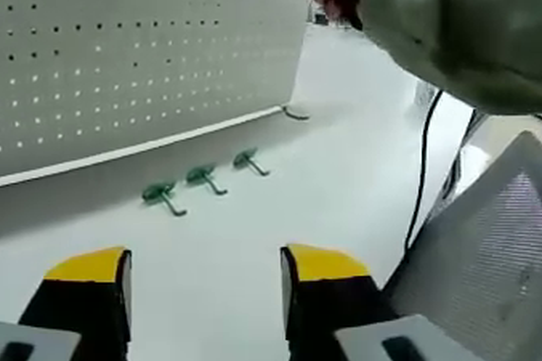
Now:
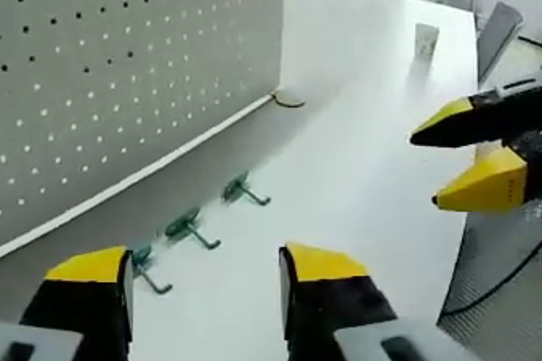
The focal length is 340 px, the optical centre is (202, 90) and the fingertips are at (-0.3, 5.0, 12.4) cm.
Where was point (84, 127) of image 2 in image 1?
[123, 90]
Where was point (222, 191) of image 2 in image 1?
[233, 159]
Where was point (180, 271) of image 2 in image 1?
[193, 207]
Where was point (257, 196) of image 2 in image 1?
[260, 169]
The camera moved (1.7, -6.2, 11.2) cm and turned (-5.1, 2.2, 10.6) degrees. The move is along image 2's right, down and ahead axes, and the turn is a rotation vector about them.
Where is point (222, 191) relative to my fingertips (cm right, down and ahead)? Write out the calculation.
Match in image 1: (233, 159)
Lens distortion: small
Without the rotation = (233, 159) rotated by (5.1, -2.2, -10.6) degrees = (229, 122)
Shift in y = 122 - 191 = -69 px
Pixels from centre = 122 - 90 = 32 px
Depth = (focal length * move down - pixels from centre * move ahead) / shift = (340 * (-6.2) - 32 * 11.2) / (-69) = (-2108 - 358.4) / (-69) = -2466.4 / (-69) = 35.7 cm
Right of the camera: about 2.1 cm
Down from the camera: about 11.0 cm
Offset = (right, down, depth) - fingertips = (2.1, 11.0, 35.7) - (-0.3, 5.0, 12.4) = (2.4, 6.0, 23.3) cm
Is that point where the fingertips would close? no
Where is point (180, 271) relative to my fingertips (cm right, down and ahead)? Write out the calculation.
Match in image 1: (193, 207)
Lens distortion: too large to triangulate
Depth by eye: about 26.8 cm
Right of the camera: about -2.0 cm
Down from the camera: about 15.9 cm
Offset = (right, down, depth) - fingertips = (-2.0, 15.9, 26.8) - (-0.3, 5.0, 12.4) = (-1.7, 10.9, 14.4) cm
Is that point where the fingertips would close? no
